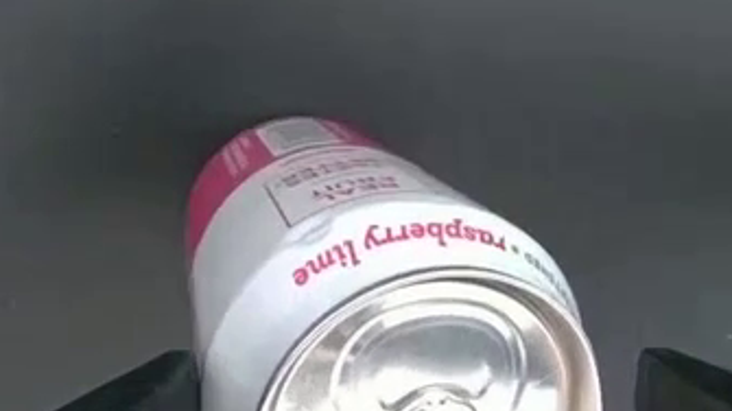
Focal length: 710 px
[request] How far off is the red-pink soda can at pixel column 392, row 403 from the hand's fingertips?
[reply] 0.3 in
